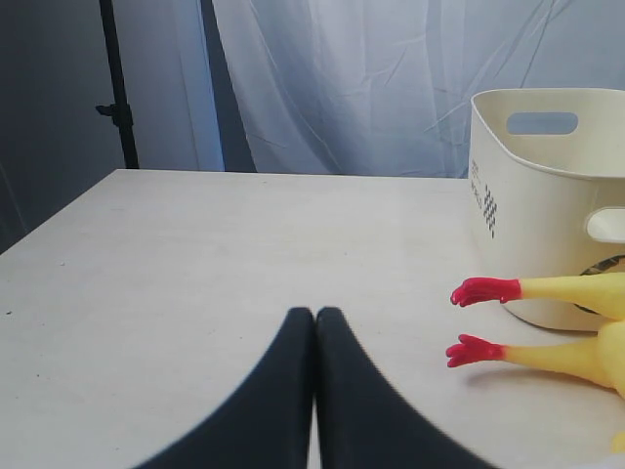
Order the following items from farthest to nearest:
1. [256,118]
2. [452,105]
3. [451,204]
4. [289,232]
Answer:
[256,118] > [452,105] > [451,204] > [289,232]

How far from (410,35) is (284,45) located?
223 millimetres

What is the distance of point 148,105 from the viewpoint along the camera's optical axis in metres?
1.100

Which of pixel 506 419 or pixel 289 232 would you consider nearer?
pixel 506 419

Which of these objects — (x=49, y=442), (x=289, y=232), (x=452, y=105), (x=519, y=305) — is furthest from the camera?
(x=452, y=105)

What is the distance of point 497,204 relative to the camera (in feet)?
1.374

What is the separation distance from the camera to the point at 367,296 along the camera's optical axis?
44.8 centimetres

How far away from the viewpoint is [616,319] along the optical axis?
0.313m

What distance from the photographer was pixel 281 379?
0.083 meters

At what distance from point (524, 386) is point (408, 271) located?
0.157 metres

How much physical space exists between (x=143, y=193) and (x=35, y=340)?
0.939 feet

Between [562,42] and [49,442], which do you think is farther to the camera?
[562,42]

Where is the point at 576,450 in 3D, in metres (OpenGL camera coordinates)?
(0.167, -0.150, -0.305)

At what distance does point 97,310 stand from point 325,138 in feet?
1.874

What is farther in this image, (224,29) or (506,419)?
(224,29)

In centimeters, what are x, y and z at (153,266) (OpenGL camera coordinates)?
(-16.5, -5.6, -50.6)

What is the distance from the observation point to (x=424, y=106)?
788 millimetres

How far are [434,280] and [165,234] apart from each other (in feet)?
1.012

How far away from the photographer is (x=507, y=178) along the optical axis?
39.0cm

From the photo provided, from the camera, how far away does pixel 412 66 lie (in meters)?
0.759

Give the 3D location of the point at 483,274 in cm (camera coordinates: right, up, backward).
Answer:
(16.8, -6.0, -47.1)

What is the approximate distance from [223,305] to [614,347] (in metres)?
0.306

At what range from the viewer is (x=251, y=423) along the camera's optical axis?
6.9 centimetres
